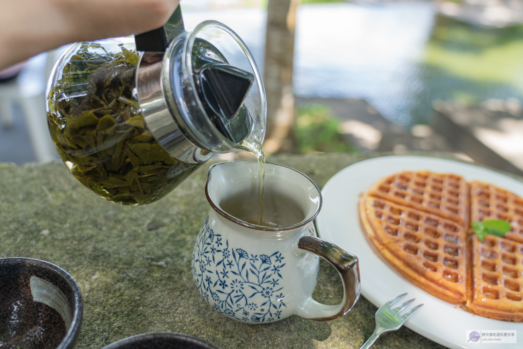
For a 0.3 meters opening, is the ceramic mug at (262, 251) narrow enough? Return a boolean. True
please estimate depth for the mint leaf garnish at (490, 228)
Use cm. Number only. 47.7
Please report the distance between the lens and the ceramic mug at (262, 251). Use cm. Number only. 33.2
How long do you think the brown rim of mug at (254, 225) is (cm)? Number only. 7.3
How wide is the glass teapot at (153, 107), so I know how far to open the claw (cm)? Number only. 13.4
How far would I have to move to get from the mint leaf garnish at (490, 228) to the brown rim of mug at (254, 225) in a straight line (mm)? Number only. 266
